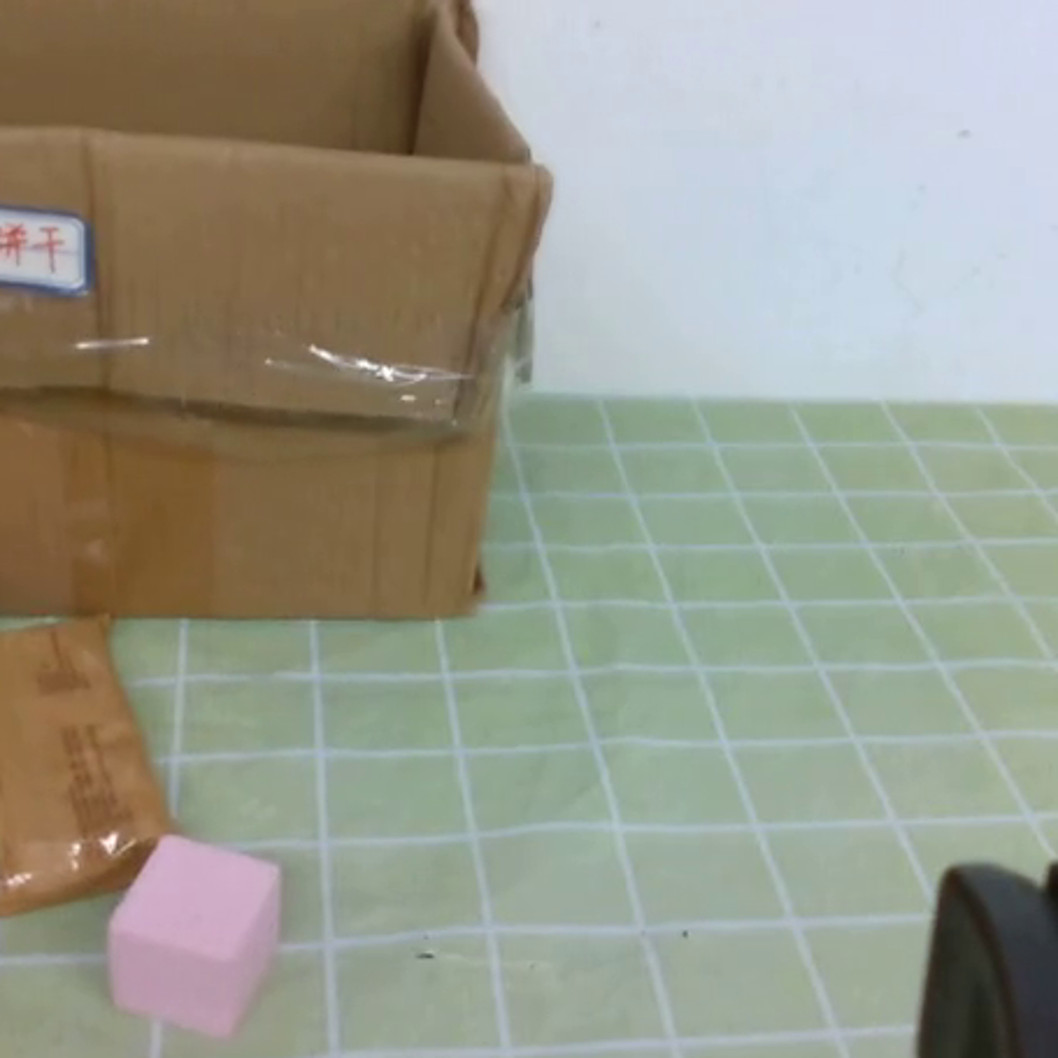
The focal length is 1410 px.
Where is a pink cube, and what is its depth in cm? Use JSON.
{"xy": [196, 935], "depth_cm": 38.8}
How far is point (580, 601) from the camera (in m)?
0.580
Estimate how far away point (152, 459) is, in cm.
49.5
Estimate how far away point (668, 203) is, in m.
0.663
